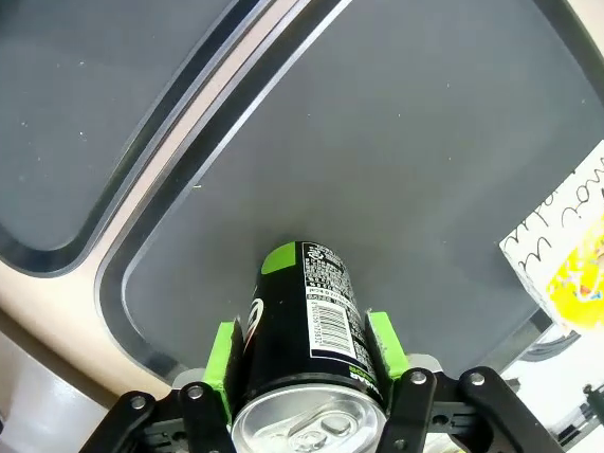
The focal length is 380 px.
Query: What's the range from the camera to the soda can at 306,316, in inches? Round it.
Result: about 5 inches
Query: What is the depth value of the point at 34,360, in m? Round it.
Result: about 0.22 metres
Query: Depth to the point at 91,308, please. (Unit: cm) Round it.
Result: about 22 centimetres
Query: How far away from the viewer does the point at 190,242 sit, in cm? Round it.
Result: about 21 centimetres
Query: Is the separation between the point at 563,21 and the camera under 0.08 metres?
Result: nope
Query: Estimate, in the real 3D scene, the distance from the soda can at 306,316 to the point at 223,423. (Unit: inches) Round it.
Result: about 2 inches
